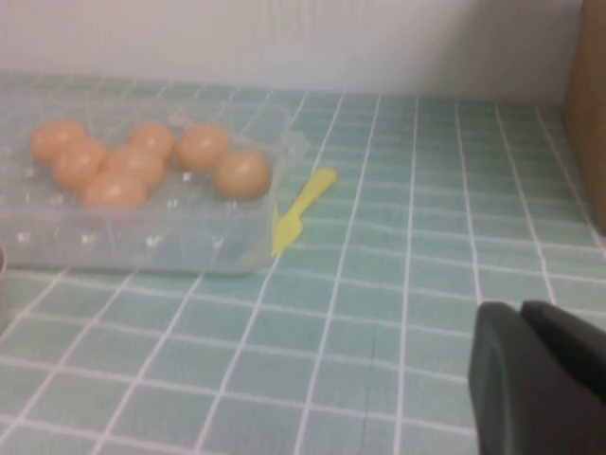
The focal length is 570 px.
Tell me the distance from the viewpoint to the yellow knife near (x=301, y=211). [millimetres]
476 mm
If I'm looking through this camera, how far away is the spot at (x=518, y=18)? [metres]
0.662 m
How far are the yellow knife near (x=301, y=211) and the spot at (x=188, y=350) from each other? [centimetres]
17.6 cm
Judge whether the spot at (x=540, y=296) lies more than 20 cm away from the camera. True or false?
true
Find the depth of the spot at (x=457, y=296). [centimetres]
38.1 cm
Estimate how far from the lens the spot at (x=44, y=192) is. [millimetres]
495 mm
